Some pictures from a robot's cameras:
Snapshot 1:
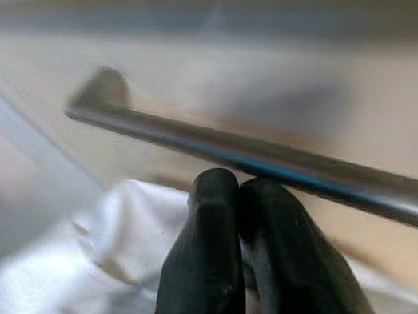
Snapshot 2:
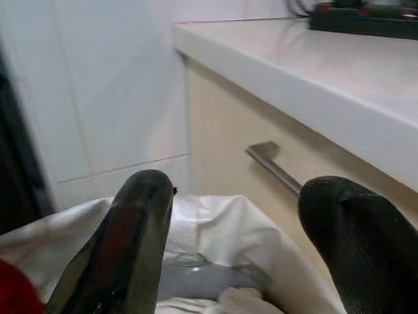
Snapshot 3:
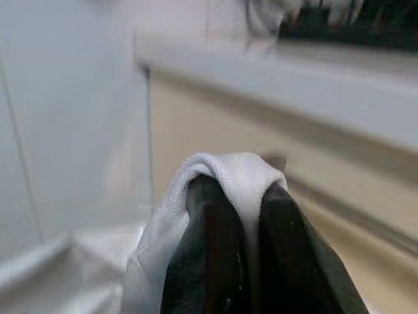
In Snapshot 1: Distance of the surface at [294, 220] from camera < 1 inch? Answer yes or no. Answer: no
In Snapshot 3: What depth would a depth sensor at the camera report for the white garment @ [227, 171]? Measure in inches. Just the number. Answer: 3.4
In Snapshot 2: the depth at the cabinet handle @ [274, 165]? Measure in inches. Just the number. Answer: 12.0
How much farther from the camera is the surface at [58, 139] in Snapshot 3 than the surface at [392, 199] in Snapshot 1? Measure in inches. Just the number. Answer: 13.9
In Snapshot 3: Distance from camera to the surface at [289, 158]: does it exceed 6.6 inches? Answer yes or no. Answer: yes
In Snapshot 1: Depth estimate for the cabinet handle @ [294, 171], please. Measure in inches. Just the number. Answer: 3.6
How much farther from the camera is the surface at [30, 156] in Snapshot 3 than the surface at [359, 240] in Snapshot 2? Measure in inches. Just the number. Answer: 13.6
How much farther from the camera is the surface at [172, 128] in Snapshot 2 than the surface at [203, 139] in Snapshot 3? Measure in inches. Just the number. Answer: 9.0
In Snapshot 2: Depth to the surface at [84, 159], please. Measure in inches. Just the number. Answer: 20.6
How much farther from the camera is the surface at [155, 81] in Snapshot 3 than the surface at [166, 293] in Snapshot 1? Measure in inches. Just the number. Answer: 12.4
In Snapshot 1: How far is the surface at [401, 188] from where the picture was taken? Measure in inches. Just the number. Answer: 3.1
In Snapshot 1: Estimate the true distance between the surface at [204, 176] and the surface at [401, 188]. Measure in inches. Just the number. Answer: 2.1
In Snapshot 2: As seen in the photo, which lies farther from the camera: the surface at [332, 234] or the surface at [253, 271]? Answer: surface at [253, 271]
